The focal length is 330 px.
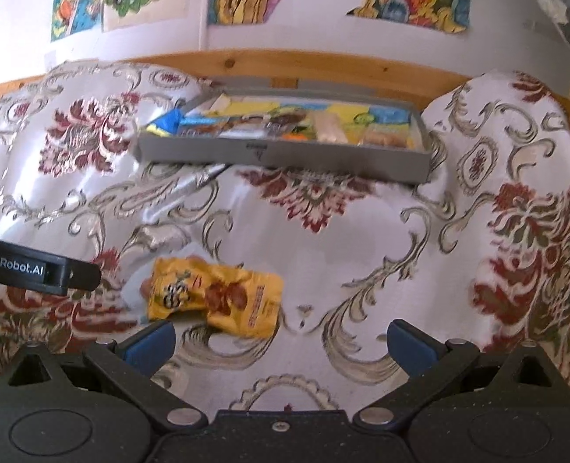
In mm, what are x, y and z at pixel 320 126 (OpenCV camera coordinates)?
(42, -125, 374)

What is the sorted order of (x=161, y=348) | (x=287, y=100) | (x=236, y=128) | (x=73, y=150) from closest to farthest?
1. (x=161, y=348)
2. (x=236, y=128)
3. (x=73, y=150)
4. (x=287, y=100)

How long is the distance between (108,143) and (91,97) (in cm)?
12.2

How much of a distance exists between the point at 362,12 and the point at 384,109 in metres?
0.219

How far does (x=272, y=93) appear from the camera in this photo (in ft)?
1.833

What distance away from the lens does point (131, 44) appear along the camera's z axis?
644 mm

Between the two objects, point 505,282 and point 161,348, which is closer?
point 161,348

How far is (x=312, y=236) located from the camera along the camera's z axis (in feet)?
0.935

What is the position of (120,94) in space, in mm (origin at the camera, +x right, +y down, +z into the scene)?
(-266, -225, 450)

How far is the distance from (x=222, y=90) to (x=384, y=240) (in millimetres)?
454

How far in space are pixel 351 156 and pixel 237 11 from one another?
0.485m

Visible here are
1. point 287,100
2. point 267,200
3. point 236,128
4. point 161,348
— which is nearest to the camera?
point 161,348

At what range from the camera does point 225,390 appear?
0.541 feet

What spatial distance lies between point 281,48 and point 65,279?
2.009 ft

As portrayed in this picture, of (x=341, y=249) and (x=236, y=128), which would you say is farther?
(x=236, y=128)

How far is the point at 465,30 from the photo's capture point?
47.7 centimetres

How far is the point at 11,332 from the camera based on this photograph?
0.557ft

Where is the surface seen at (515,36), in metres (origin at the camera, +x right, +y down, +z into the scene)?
(0.460, -0.394, 0.443)

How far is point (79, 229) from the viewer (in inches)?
12.15

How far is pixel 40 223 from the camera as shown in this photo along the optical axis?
0.299 meters

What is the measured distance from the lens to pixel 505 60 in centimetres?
47.5

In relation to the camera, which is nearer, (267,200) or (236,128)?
(267,200)

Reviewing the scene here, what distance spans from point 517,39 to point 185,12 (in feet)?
2.309
